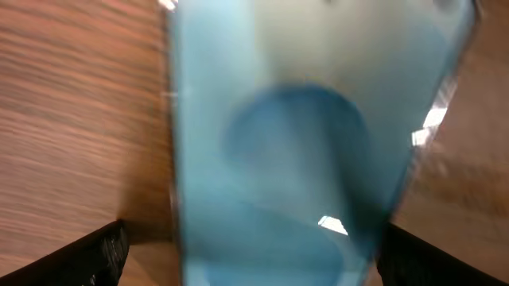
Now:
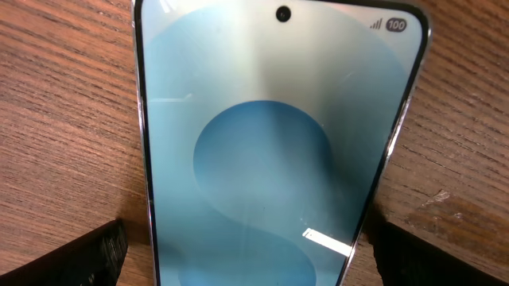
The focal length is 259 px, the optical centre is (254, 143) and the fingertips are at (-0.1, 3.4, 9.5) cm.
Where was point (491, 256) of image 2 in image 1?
[484, 209]
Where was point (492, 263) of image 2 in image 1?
[485, 215]
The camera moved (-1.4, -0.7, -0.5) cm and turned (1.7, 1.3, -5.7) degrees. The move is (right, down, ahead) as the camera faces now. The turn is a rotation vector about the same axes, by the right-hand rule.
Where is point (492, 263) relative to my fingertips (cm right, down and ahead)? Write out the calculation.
Same point in image 1: (485, 215)
Lens distortion: small
Corrected for the turn = (485, 215) rotated by (-1.7, -1.3, 5.7) degrees = (468, 244)
Parallax in x = 468 - 492 = -24 px
Pixels from centre = 468 - 254 = 214 px
Depth = (focal length · move right - pixels from centre · move ahead) / parallax = (259 · (-1.4) - 214 · (-0.5)) / (-24) = (-362.6 - (-107)) / (-24) = -255.6 / (-24) = 10.7 cm
Right of the camera = (x - centre x) · depth / focal length = (492 - 254) · 10.7 / 259 = 9.8 cm
Down from the camera = (y - centre y) · depth / focal length = (263 - 143) · 10.7 / 259 = 5.0 cm
From the fingertips = (right, down, depth) - fingertips = (9.8, 5.0, 10.7) - (-0.1, 3.4, 9.5) = (9.9, 1.6, 1.2) cm
Would the fingertips close on that exact spot? no
